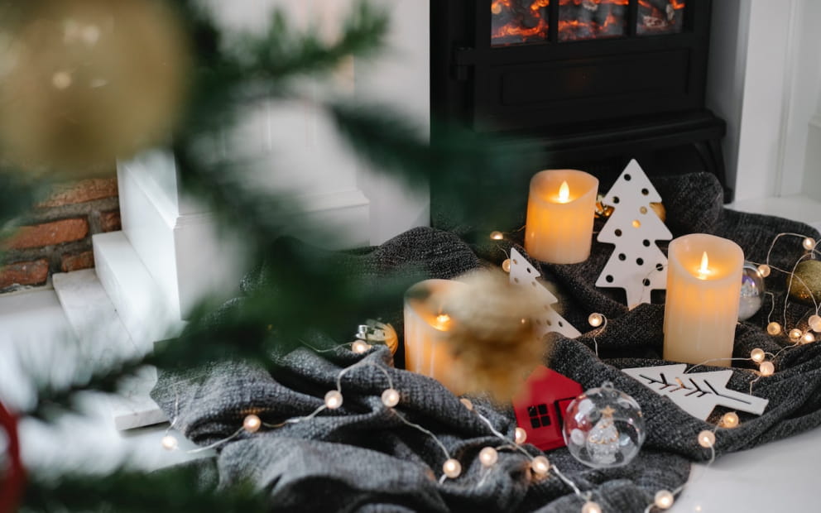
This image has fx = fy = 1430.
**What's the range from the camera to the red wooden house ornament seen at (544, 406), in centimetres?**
The depth is 132.1 centimetres.

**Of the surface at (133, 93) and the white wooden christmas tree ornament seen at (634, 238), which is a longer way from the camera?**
The white wooden christmas tree ornament seen at (634, 238) is further.

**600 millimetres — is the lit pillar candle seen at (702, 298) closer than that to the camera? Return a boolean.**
False

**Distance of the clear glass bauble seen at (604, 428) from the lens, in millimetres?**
It's roughly 1236 millimetres from the lens.

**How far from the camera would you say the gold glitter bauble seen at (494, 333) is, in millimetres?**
About 849 millimetres from the camera.

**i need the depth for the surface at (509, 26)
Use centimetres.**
The surface at (509, 26) sits about 171.7 centimetres away.

